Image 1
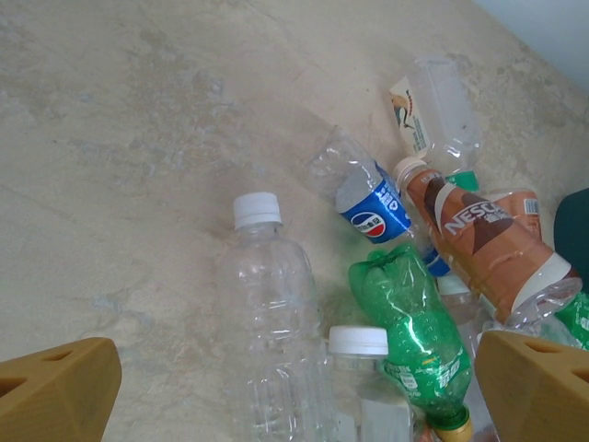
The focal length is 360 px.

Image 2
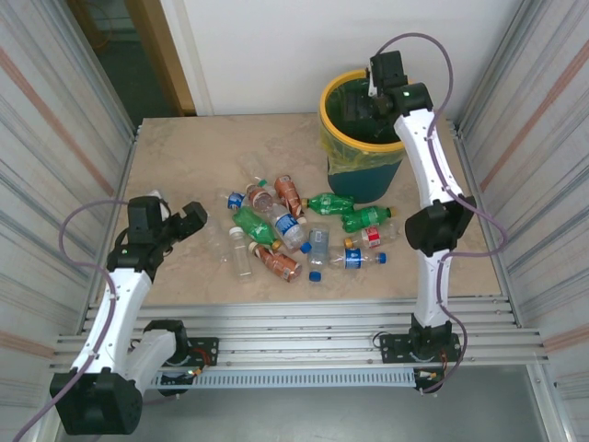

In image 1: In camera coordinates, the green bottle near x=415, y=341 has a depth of 247mm.
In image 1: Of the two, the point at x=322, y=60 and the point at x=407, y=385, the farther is the point at x=322, y=60.
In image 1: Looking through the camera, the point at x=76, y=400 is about 81mm away.
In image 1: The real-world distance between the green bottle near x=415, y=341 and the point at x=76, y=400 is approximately 218mm.
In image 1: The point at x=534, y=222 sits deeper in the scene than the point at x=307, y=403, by 88mm.
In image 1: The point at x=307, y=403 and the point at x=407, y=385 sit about 75mm from each other.
